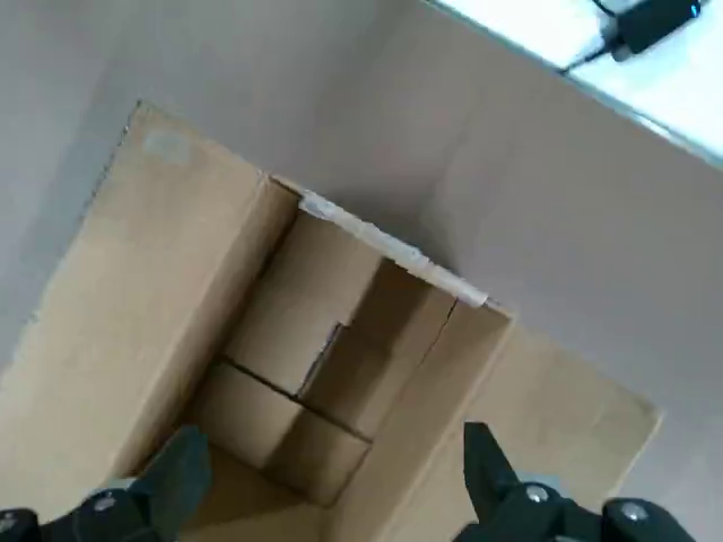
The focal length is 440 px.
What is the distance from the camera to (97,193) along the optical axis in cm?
31.2

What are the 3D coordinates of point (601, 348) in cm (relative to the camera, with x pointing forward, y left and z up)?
(54.7, -30.0, -9.5)

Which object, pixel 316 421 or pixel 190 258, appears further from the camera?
pixel 316 421

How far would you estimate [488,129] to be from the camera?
0.526m

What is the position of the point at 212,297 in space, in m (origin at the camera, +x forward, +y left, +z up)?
(0.350, 0.120, -0.020)

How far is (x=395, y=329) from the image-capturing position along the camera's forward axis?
548mm

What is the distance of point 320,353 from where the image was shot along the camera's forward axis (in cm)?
55.2

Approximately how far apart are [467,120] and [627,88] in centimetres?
19.7

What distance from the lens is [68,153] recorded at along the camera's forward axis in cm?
53.4

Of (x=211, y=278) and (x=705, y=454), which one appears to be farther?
(x=705, y=454)

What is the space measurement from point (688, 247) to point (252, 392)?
0.572 m

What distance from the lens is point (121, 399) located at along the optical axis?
0.330 meters

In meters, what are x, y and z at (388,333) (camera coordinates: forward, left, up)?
(0.549, -0.031, -0.076)

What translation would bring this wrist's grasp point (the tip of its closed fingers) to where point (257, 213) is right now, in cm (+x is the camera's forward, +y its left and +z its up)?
(18.2, 7.3, 10.0)

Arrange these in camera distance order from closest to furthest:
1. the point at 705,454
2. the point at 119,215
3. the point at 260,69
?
1. the point at 119,215
2. the point at 260,69
3. the point at 705,454

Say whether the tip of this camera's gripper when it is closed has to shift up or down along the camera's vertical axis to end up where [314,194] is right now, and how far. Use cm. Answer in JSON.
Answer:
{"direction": "up", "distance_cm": 11.4}

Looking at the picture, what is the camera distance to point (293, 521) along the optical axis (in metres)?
0.508

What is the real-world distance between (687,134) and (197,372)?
0.644 meters

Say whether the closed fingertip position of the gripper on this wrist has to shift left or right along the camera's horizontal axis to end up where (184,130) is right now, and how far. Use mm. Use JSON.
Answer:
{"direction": "left", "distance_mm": 118}

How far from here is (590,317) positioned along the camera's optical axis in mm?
544

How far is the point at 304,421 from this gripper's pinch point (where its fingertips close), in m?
0.430

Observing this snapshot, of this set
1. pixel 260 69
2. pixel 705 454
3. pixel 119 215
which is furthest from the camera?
pixel 705 454

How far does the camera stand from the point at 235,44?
52.1 cm

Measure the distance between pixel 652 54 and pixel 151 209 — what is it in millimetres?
579

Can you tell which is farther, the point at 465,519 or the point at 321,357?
the point at 321,357

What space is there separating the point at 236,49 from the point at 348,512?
556 millimetres

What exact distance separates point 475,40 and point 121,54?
426mm
